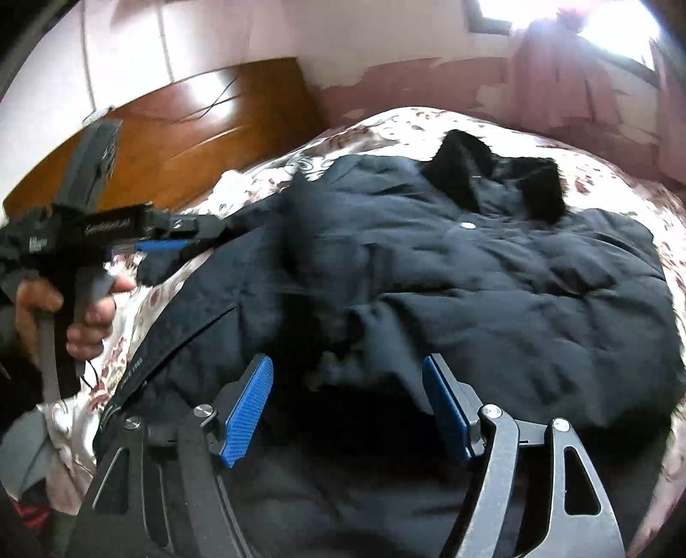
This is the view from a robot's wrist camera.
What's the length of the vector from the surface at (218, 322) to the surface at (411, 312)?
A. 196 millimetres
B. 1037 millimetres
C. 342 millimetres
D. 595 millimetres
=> A
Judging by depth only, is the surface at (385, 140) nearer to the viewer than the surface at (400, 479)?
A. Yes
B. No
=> B
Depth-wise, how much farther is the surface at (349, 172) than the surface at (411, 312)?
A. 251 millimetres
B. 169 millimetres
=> A
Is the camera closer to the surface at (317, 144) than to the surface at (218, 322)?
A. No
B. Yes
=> A
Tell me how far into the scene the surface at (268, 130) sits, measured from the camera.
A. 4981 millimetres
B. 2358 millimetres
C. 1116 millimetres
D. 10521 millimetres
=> C
